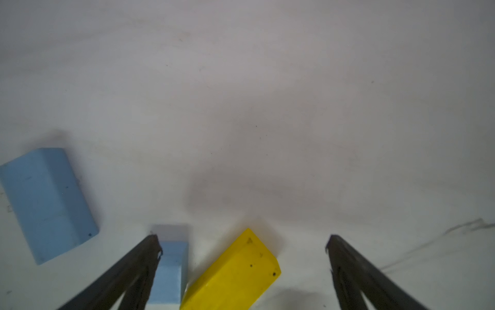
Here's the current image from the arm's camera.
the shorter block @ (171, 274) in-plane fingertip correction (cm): left 4.5 / down 2.7
